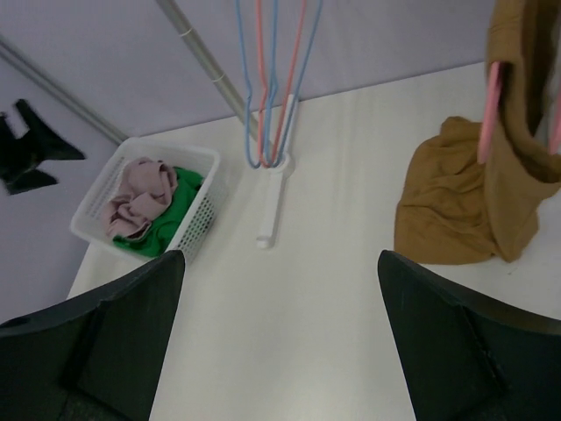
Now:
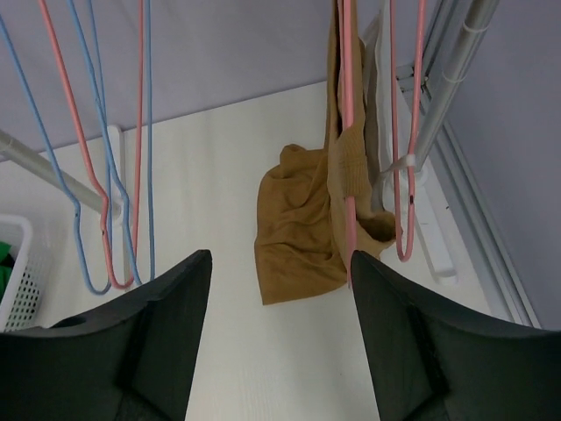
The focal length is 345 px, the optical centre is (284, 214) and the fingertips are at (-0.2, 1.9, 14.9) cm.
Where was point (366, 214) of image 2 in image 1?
[521, 133]
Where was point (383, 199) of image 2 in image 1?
[550, 134]
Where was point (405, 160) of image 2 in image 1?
out of view
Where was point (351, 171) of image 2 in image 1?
[498, 36]
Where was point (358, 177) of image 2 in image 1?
[505, 42]
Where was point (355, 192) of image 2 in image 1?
[499, 57]
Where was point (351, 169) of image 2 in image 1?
[498, 34]
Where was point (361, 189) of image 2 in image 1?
[507, 54]
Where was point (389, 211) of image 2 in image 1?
[555, 153]
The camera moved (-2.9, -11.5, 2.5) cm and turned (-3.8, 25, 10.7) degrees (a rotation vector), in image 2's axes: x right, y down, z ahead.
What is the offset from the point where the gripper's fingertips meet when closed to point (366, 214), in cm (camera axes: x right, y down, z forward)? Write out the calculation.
Match in image 1: (521, 133)
Lens distortion: small
Corrected for the turn = (521, 133) rotated by (3.8, -25, -10.7) degrees = (327, 99)
Disparity in y = 99 − 214 = -115 px
Pixels from centre = 99 − 214 = -115 px
Depth = (focal length × move down − pixels from centre × move ahead) / disparity = (345 × (-11.5) − (-115) × 2.5) / (-115) = (-3967.5 − (-287.5)) / (-115) = -3680 / (-115) = 32.0 cm
Right of the camera = (x − centre x) × depth / focal length = (366 − 284) × 32.0 / 345 = 7.6 cm
Down from the camera = (y − centre y) × depth / focal length = (214 − 214) × 32.0 / 345 = 0.0 cm
From the fingertips = (right, down, depth) − fingertips = (7.6, 0.0, 32.0) − (-0.2, 1.9, 14.9) = (7.8, -1.9, 17.1) cm
Between the fingers? no
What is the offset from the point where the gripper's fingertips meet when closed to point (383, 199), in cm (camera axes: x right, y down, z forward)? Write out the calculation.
Match in image 1: (550, 134)
Lens distortion: small
Corrected for the turn = (550, 134) rotated by (3.8, -25, -10.7) degrees = (348, 99)
Disparity in y = 99 − 199 = -100 px
Pixels from centre = 99 − 214 = -115 px
Depth = (focal length × move down − pixels from centre × move ahead) / disparity = (345 × (-11.5) − (-115) × 2.5) / (-100) = (-3967.5 − (-287.5)) / (-100) = -3680 / (-100) = 36.8 cm
Right of the camera = (x − centre x) × depth / focal length = (383 − 284) × 36.8 / 345 = 10.6 cm
Down from the camera = (y − centre y) × depth / focal length = (199 − 214) × 36.8 / 345 = -1.6 cm
From the fingertips = (right, down, depth) − fingertips = (10.6, -1.6, 36.8) − (-0.2, 1.9, 14.9) = (10.8, -3.5, 21.9) cm
Between the fingers? no
